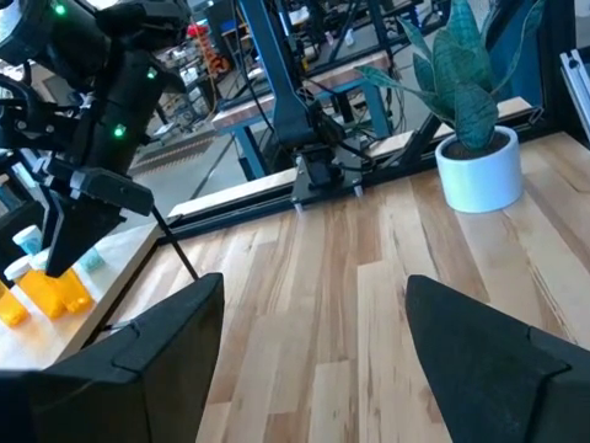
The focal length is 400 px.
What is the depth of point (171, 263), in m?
0.733
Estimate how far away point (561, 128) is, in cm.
58.6
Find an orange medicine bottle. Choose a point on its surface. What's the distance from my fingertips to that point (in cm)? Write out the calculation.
Where the fingertips would meet: pixel (323, 294), depth ≈ 11.0 cm
Orange medicine bottle: pixel (31, 278), depth ≈ 37.4 cm
Ahead = object depth − fingertip depth = 37.4 − 11.0 = 26.4 cm
Right of the fingertips ≈ -25.2 cm
Down from the fingertips ≈ 3.2 cm
Total distance = √(ahead² + right² + down²) = √(26.4² + (-25.2)² + 3.2²) = 36.6 cm
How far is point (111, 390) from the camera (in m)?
0.049
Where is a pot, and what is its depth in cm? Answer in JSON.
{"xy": [482, 180], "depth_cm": 48.0}
